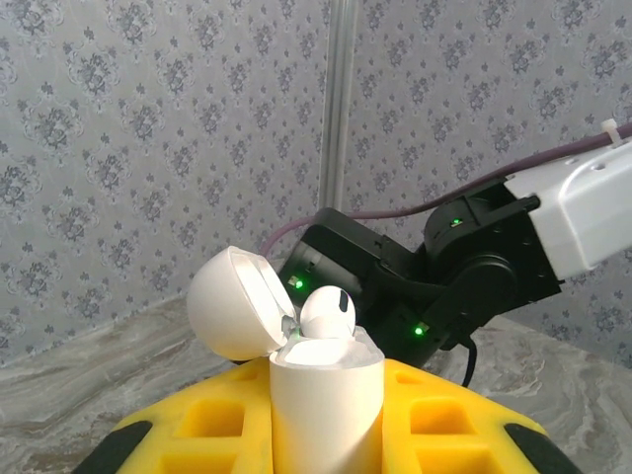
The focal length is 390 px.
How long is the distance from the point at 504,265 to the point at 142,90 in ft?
1.747

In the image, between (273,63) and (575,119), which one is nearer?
(575,119)

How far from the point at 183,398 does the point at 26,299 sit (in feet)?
1.882

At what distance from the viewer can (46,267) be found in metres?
0.520

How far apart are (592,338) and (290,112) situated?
69.3 centimetres

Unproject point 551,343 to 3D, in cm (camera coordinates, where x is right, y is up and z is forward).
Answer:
(38.6, -17.2, 62.3)

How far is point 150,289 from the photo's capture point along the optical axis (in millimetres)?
658

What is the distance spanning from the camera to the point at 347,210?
95.1 cm

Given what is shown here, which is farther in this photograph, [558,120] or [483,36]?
[483,36]

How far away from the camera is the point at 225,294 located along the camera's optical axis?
0.259ft

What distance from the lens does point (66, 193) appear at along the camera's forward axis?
511 mm

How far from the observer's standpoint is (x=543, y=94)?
62.4 centimetres

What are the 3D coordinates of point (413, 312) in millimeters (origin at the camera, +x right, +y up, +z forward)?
(59, -45, 231)

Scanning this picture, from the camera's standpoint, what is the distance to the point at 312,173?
2.956ft

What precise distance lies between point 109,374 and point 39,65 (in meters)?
0.386

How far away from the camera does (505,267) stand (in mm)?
207

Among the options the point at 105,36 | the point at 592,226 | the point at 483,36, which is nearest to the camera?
the point at 592,226

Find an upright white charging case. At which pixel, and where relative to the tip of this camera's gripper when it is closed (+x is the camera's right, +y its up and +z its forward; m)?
(326, 395), offset (0.000, 0.010, -0.034)
